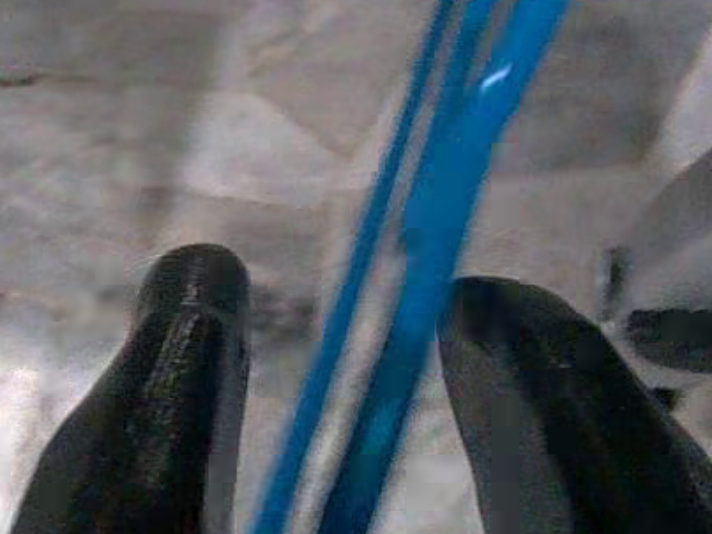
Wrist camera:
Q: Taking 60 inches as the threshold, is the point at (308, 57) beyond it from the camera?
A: No.
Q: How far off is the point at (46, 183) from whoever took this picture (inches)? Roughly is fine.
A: 34
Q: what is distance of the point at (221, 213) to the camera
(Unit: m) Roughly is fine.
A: 0.85
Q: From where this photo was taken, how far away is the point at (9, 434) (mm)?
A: 752
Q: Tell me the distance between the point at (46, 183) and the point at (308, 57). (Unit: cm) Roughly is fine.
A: 37
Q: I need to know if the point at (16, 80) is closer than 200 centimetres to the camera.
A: Yes.
